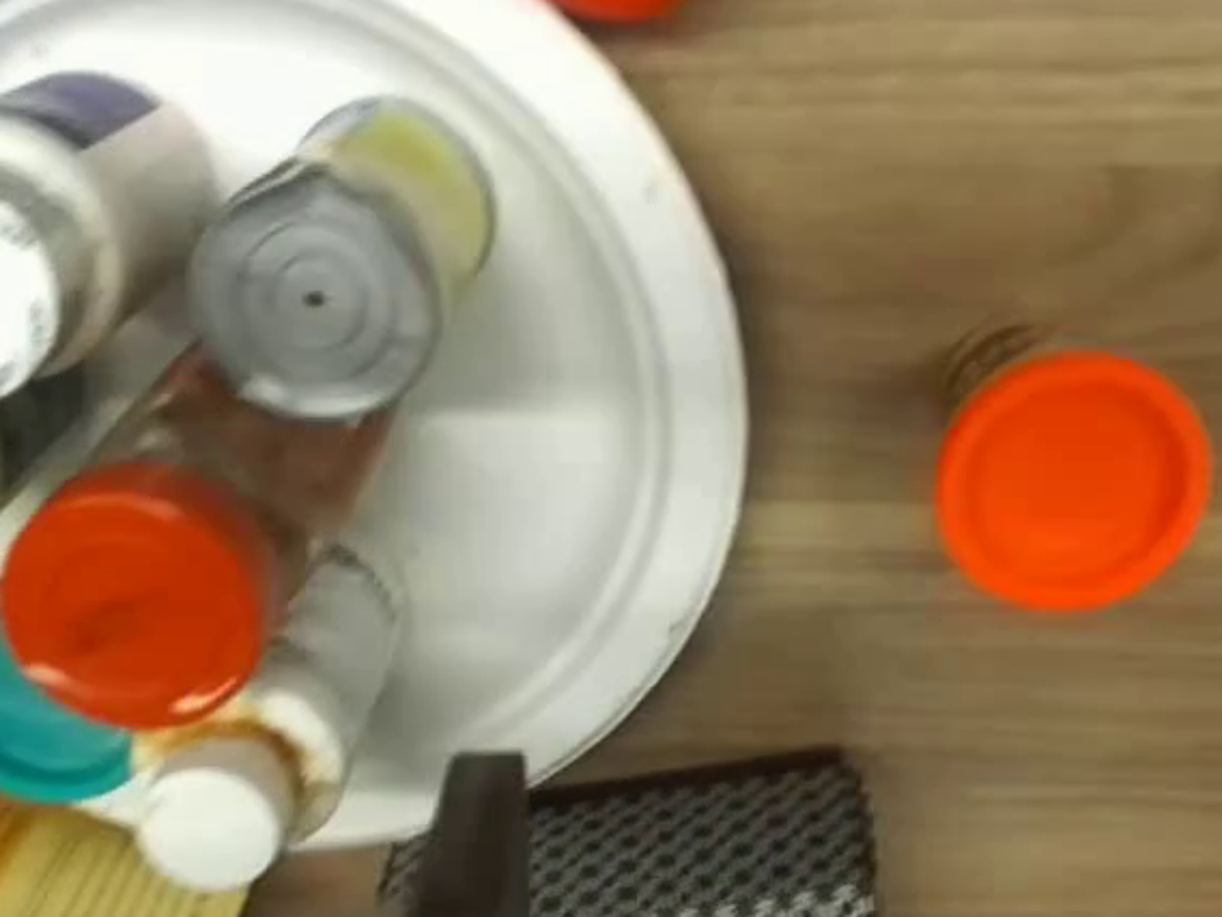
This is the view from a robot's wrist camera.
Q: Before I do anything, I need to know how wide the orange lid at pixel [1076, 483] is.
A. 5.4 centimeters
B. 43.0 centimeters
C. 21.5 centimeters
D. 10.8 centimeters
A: A.
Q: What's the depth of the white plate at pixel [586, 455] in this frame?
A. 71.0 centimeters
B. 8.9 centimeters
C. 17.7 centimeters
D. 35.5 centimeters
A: D.
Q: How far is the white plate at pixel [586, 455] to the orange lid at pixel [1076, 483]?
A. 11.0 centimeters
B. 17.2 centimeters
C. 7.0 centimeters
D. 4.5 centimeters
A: A.
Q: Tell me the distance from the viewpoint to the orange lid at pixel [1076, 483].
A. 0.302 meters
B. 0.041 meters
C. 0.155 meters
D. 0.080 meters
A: A.
